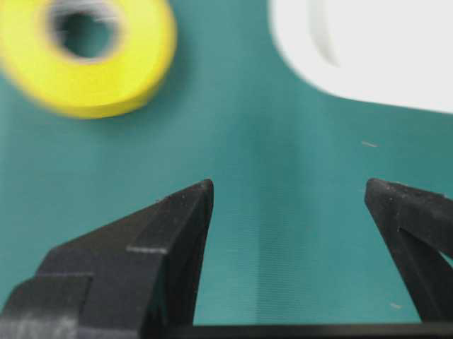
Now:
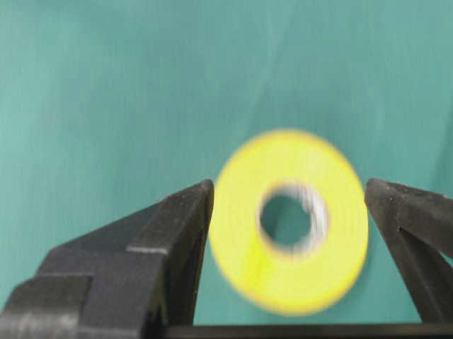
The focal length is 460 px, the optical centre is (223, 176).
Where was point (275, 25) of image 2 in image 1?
out of view
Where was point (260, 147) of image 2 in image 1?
out of view
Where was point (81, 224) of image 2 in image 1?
out of view
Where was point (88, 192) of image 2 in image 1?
out of view
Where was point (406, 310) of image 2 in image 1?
[248, 96]
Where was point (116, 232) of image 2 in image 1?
on the gripper
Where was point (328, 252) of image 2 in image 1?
[140, 48]
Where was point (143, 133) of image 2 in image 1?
out of view
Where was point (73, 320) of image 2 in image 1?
on the gripper
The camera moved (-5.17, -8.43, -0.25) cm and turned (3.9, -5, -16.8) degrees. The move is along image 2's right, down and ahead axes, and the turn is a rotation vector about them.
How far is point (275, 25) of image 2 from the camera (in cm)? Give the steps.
In image 1: out of view, so can't triangulate
Depth ≈ 25.2 cm
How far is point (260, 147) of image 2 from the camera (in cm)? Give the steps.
In image 1: out of view, so can't triangulate
Depth ≈ 21.8 cm
